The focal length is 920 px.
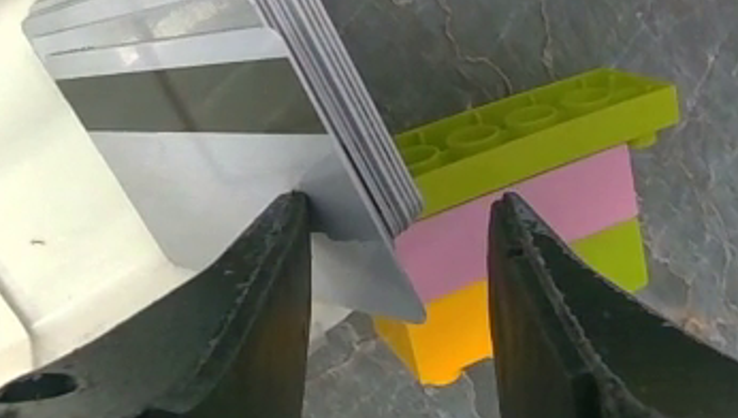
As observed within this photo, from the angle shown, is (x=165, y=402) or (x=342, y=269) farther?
(x=342, y=269)

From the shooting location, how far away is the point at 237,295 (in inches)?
3.99

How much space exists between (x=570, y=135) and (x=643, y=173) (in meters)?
0.06

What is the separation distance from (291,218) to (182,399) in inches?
2.36

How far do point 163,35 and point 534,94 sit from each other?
0.12 meters

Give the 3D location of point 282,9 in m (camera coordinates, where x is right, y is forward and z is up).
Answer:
(-0.012, 0.127, 0.028)

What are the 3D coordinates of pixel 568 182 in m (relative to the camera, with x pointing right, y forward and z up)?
(0.047, 0.214, 0.006)

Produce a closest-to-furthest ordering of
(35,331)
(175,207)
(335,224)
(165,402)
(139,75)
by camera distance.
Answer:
1. (165,402)
2. (335,224)
3. (139,75)
4. (175,207)
5. (35,331)

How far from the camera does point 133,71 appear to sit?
0.17m

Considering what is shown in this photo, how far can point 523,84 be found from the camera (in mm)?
239

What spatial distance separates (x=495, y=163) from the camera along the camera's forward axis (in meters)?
0.21

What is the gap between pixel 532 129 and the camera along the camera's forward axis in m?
0.21

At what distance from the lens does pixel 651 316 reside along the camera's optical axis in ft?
0.31

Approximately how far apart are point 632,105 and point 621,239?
33 millimetres

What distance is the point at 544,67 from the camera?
0.787 feet

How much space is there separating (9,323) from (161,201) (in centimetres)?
4.8

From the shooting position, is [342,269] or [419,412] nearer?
[342,269]

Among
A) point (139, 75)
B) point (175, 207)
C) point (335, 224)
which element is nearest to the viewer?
point (335, 224)

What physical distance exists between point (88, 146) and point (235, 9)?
0.09 metres

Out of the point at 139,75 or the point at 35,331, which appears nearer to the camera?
the point at 139,75

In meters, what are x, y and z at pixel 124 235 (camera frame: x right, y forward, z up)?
(-0.055, 0.214, -0.006)

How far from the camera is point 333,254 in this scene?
0.15 m

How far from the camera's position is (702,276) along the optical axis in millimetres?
278
